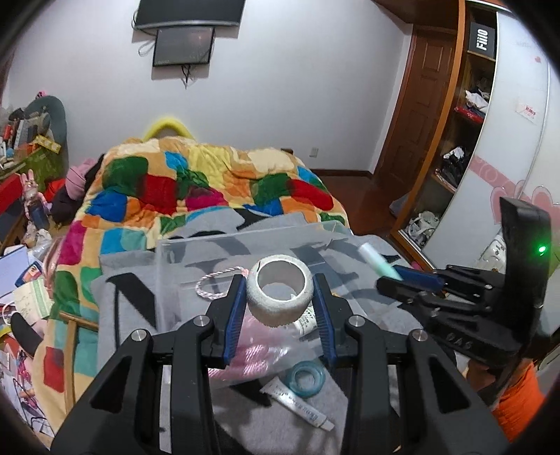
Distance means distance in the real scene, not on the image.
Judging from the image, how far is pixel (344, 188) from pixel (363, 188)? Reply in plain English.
Between pixel (344, 188) and pixel (363, 188), the distance is 0.8 feet.

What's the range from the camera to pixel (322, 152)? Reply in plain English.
In this image, the depth of pixel (322, 152) is roughly 6.7 feet.

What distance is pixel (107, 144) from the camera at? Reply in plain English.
The distance from the camera to pixel (107, 144) is 3.7 feet.

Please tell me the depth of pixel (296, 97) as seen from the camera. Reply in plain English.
From the lens, pixel (296, 97) is about 5.1 feet away.

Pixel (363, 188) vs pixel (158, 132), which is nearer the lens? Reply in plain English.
Between pixel (363, 188) and pixel (158, 132), the one that comes first in depth is pixel (158, 132).

